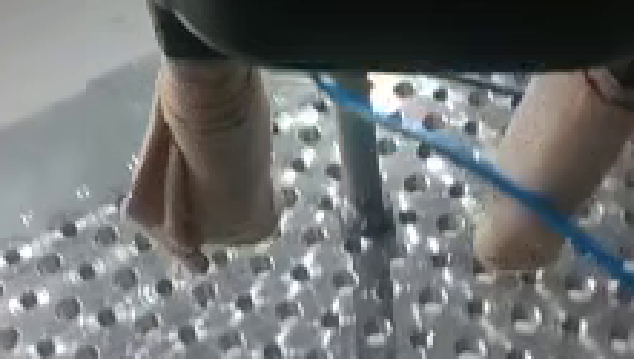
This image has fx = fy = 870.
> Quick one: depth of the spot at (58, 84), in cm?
132.3cm
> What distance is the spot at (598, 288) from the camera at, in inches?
10.4in
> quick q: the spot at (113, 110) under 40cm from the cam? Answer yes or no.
Yes
